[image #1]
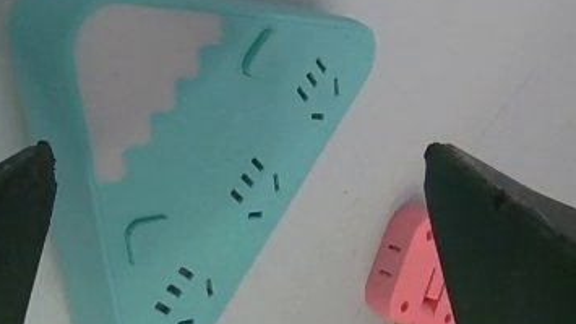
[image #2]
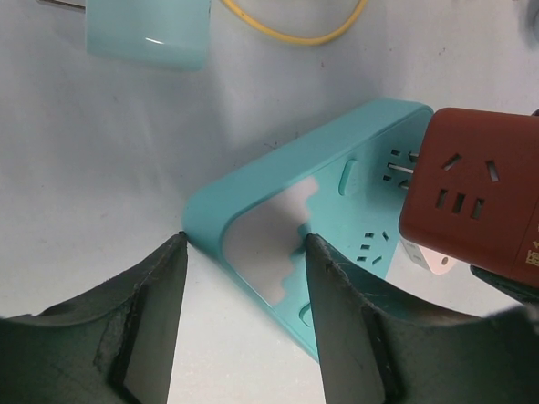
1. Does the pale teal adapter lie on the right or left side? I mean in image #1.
left
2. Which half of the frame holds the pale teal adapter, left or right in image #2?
left
